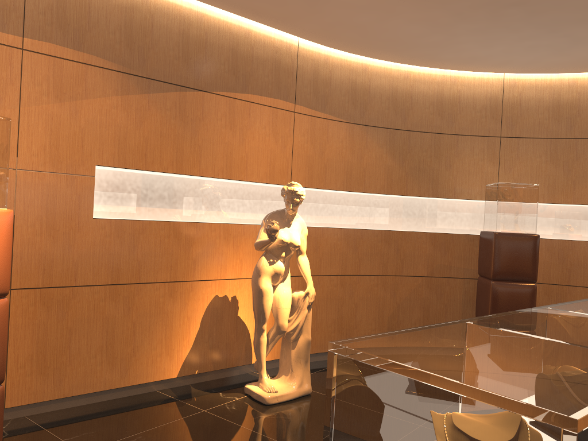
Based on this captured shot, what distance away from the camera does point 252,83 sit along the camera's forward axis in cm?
479

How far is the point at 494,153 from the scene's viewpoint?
592 centimetres

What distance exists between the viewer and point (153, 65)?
4.14 metres

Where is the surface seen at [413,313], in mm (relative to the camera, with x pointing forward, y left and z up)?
(5875, -1375, -1077)

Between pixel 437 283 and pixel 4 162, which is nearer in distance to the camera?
pixel 4 162

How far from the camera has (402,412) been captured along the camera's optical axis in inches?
44.4

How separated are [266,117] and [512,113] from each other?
9.76ft

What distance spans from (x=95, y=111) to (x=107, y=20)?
70 cm

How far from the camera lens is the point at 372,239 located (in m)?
5.71

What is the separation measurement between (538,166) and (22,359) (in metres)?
5.48

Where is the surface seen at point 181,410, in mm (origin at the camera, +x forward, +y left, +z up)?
(3942, 874, -1469)

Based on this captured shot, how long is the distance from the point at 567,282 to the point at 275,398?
3692mm

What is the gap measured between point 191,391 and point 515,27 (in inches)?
167

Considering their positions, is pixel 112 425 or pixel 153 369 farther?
pixel 153 369

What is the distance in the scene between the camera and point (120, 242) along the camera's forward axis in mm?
4028

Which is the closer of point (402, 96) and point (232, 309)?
point (232, 309)

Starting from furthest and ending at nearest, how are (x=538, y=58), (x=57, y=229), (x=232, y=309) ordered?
(x=538, y=58)
(x=232, y=309)
(x=57, y=229)

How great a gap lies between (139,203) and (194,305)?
40.5 inches

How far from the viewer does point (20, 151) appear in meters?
3.54

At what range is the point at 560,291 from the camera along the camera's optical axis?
5779mm

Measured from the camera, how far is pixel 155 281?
4232 mm

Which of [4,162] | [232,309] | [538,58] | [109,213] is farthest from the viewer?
[538,58]

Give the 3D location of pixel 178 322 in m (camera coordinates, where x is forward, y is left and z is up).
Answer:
(4.38, 1.00, -0.88)
